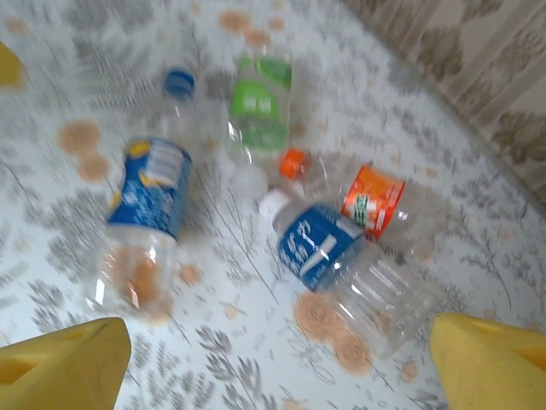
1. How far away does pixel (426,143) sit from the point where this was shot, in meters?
about 0.382 m
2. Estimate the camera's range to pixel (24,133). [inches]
about 12.9 in
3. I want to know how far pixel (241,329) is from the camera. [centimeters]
about 28.0 cm
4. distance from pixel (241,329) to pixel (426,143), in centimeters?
about 28.7 cm
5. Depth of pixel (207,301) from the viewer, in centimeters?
about 28.5 cm
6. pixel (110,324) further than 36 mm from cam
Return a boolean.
true
